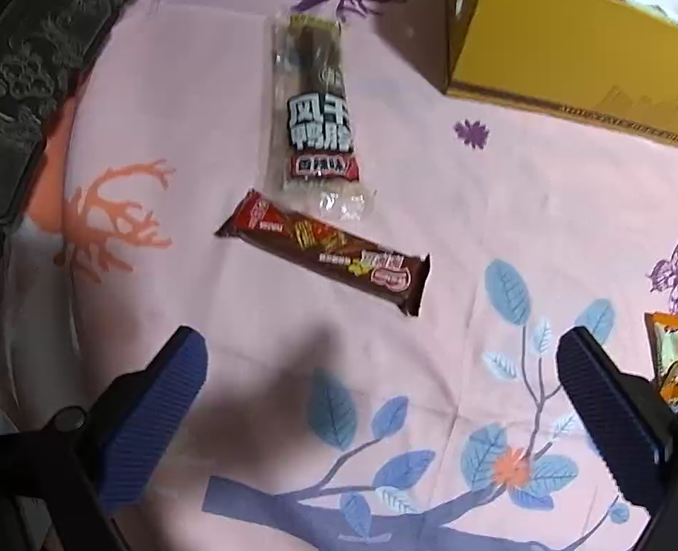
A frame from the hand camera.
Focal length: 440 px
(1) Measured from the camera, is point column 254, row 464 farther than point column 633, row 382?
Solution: Yes.
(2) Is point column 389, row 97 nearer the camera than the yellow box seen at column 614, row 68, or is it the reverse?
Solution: The yellow box seen at column 614, row 68.
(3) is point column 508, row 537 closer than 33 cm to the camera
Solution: Yes.
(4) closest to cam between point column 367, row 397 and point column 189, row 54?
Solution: Point column 367, row 397.
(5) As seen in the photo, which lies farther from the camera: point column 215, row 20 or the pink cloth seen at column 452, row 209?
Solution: Point column 215, row 20.
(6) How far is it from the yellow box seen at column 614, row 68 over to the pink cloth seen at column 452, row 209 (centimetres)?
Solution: Roughly 15.1 cm.
